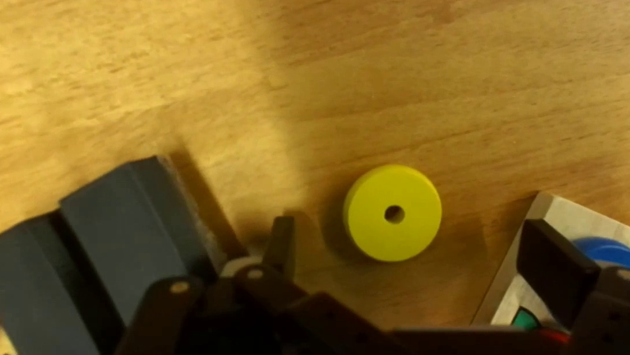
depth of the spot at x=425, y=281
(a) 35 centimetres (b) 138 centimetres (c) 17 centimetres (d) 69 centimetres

(c) 17 centimetres

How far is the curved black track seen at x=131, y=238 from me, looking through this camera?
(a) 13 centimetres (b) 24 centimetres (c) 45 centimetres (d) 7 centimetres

(a) 13 centimetres

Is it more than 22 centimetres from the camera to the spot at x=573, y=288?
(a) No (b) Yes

(a) No

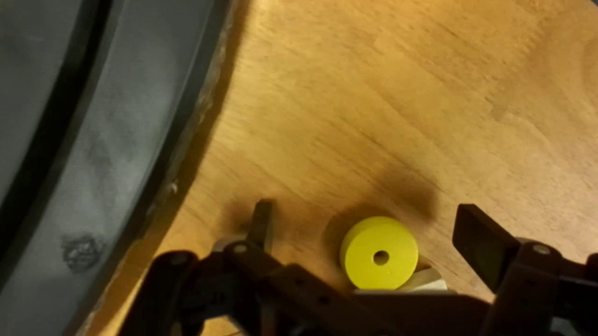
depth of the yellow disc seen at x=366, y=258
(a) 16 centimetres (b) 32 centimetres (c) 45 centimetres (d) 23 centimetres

(a) 16 centimetres

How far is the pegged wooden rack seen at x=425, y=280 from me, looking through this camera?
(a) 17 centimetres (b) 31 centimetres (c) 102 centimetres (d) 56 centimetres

(a) 17 centimetres

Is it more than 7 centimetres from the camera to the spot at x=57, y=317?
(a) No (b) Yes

(b) Yes

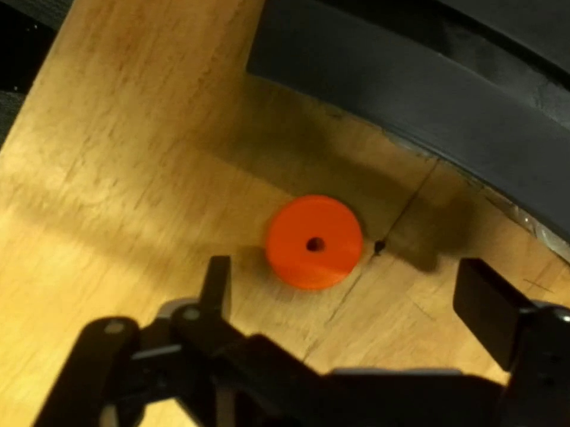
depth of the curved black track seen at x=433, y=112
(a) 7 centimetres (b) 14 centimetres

(b) 14 centimetres

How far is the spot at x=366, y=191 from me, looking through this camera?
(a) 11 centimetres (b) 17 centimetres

(b) 17 centimetres

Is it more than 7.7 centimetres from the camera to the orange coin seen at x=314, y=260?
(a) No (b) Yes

(b) Yes

